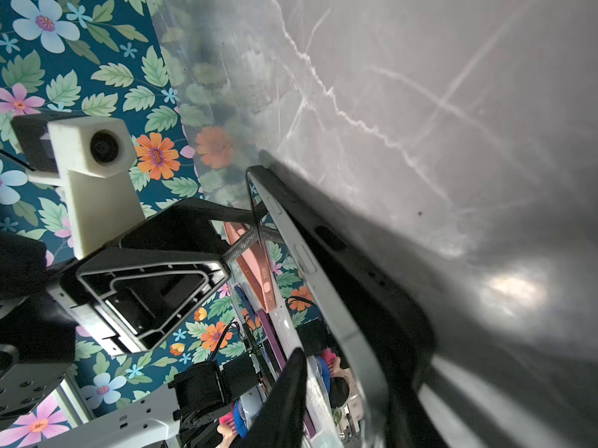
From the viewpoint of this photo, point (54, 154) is 17.2 cm away.
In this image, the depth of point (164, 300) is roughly 18.8 cm.
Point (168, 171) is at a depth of 69.7 cm.
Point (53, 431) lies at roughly 71.9 cm from the camera.
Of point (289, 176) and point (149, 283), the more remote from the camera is point (149, 283).
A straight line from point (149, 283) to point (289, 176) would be 11.6 cm long.
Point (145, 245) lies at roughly 20.2 cm from the camera.
